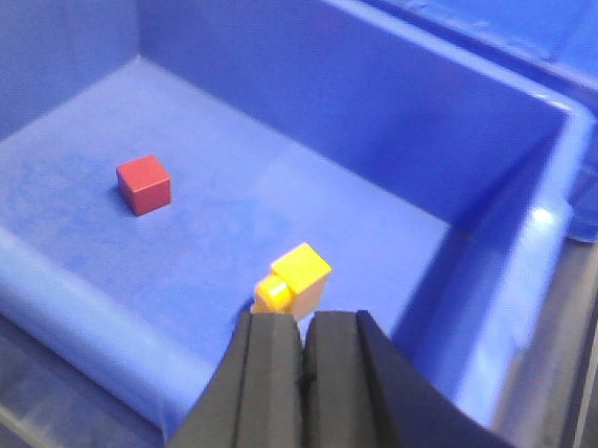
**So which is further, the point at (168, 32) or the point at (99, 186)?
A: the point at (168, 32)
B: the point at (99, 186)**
A

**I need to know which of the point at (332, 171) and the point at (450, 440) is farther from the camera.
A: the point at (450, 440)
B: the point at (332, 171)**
B

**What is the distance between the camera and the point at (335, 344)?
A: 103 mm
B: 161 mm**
A

